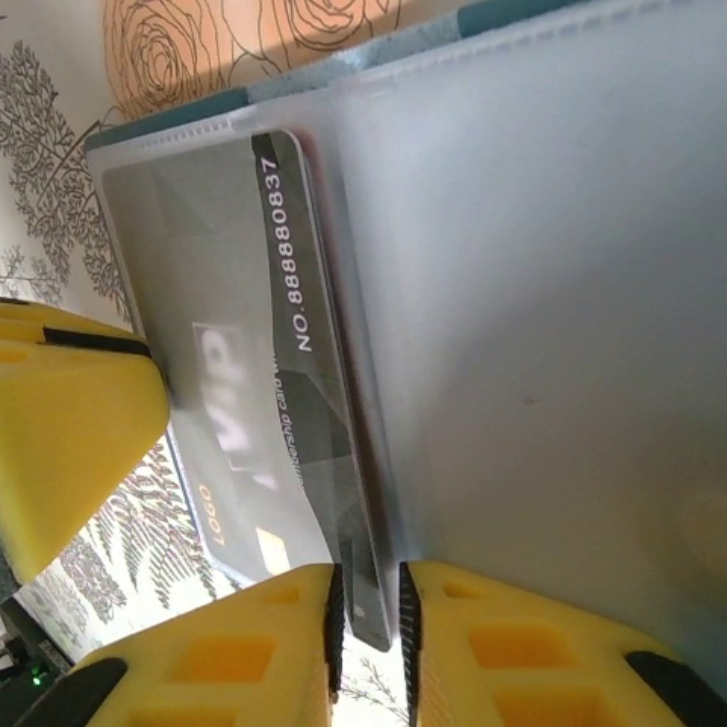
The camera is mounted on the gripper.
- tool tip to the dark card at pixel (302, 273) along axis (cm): 0.7
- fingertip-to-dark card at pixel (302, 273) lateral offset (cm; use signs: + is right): -0.9
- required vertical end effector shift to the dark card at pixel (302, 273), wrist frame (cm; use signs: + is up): +4.9
